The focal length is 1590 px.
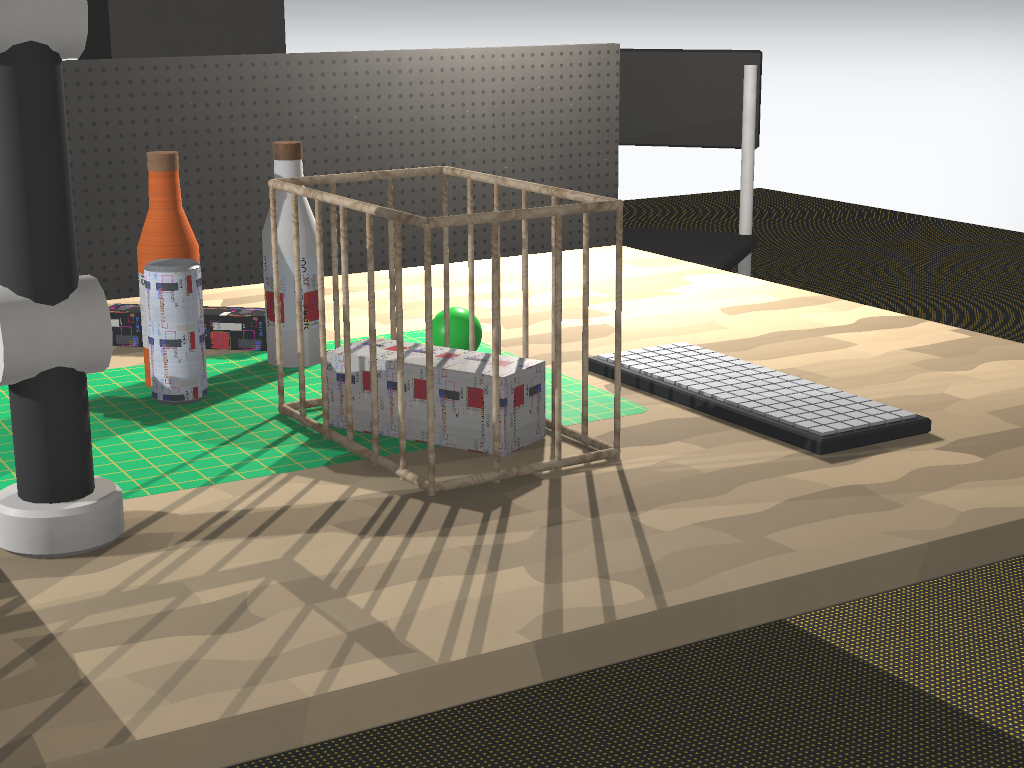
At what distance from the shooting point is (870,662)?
2391 mm

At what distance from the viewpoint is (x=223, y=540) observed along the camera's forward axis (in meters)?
1.152

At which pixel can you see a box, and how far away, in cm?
(452,395), 136.0 cm

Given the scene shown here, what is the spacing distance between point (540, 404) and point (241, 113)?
865mm

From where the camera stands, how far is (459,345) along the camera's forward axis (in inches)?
65.20

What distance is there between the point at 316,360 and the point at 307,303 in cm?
6.3

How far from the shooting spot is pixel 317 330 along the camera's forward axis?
1664 mm

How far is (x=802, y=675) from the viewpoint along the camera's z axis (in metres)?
2.348

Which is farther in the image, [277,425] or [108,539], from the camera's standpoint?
[277,425]

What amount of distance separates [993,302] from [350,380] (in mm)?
4005

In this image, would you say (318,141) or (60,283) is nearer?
(60,283)

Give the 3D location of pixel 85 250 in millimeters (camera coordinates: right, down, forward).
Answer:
(-539, -169, 2003)

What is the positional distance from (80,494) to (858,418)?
2.203ft

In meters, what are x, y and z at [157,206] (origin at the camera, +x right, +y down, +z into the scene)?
(-0.344, -0.172, 1.540)

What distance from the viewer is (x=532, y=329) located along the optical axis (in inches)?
72.09

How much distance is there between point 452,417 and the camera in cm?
136.5

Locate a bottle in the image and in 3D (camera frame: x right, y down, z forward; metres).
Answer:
(289, 168), at (-0.228, -0.221, 1.623)

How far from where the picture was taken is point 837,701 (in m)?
2.263

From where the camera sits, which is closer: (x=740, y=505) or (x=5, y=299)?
(x=5, y=299)
